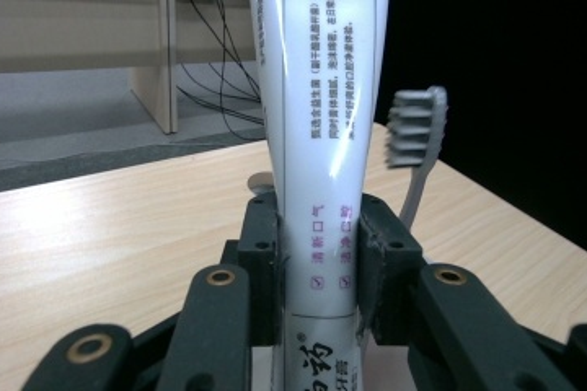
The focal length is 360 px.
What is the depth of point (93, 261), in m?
0.26
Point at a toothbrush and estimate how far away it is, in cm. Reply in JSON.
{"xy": [416, 124], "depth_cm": 12.5}
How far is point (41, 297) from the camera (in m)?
0.23
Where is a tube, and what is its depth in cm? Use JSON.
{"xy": [317, 36], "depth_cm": 8.5}
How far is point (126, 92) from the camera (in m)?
1.92
